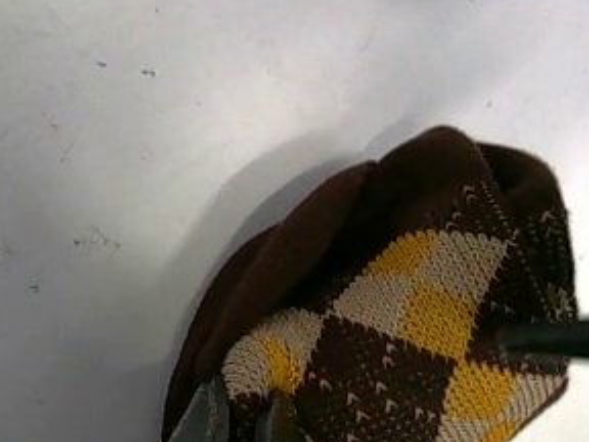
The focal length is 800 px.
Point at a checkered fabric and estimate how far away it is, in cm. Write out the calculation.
Pixel: (401, 383)
Edges: (357, 269), (514, 433)
Size in the image = √((514 − 357)² + (433 − 269)²) = 227 px
Real size ≈ 4.3 cm
Depth = focal length × real size / size in the image = 800 × 4.3 / 227 = 15.2 cm
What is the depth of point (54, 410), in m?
0.16
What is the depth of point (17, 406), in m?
0.15
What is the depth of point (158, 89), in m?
0.16
